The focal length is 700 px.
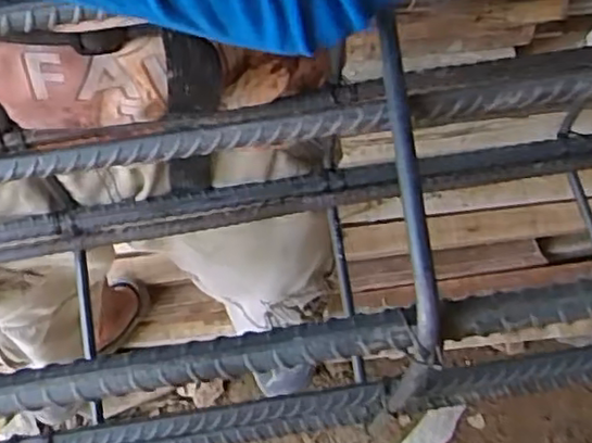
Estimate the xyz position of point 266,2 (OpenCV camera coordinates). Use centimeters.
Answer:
(-0.8, -5.6, 18.5)

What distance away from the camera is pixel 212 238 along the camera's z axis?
1.650 ft

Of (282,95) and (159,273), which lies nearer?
(282,95)

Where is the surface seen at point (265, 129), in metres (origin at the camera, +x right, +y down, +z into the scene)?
(-0.011, -0.031, 0.242)

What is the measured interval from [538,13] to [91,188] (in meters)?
1.139

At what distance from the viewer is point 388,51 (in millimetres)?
245

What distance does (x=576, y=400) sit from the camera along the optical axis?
4.345ft

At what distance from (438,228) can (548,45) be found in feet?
1.566

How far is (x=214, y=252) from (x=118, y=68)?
222mm

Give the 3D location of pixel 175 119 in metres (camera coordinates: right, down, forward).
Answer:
(-0.062, -0.051, 0.362)

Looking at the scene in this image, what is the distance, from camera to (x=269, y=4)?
186 mm

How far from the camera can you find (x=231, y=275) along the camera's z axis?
1.831ft

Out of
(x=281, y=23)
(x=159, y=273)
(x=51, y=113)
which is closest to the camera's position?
(x=281, y=23)

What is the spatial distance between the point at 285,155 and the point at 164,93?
0.385ft

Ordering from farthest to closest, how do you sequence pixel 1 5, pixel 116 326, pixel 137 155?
1. pixel 116 326
2. pixel 1 5
3. pixel 137 155

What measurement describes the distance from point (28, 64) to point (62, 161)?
0.090 m

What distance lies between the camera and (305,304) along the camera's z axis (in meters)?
0.615

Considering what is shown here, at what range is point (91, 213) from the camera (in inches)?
17.23

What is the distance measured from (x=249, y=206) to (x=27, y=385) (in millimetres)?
243

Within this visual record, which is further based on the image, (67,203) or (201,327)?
(201,327)

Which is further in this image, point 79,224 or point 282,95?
point 79,224

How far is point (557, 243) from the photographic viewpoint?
1316 mm

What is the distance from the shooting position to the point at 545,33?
1.463 metres
